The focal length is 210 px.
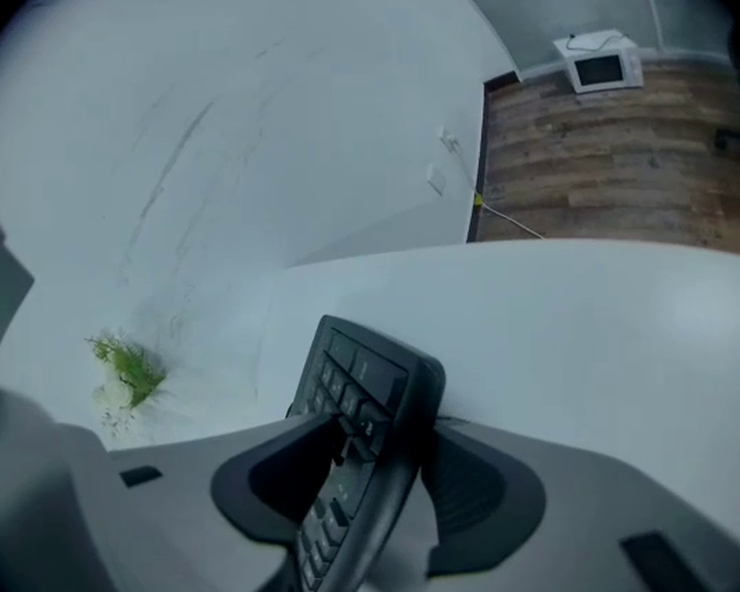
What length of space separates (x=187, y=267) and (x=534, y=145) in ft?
5.362

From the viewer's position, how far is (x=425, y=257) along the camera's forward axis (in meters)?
0.145

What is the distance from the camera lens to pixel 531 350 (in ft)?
0.253

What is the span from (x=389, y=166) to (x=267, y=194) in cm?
40.5

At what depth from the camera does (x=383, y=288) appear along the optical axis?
6.74 inches

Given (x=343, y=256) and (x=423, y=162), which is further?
(x=423, y=162)

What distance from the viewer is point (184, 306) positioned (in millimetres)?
340

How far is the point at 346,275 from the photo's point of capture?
225mm

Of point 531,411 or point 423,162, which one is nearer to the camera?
point 531,411

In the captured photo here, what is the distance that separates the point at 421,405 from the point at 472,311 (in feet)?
0.185

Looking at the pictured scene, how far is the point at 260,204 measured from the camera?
16.67 inches

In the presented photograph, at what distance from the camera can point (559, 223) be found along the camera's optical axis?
70.9 centimetres

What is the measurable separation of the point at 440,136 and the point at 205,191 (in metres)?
0.948

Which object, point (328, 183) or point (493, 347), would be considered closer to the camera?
point (493, 347)

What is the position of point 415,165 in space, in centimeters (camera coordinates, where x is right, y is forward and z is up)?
(16.6, 71.0, 49.0)

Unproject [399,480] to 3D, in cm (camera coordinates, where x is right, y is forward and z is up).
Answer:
(1.3, 7.7, -8.7)

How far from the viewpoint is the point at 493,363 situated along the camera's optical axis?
3.51 inches

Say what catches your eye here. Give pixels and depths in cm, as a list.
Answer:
- keyboard [361, 408]: 9.8 cm
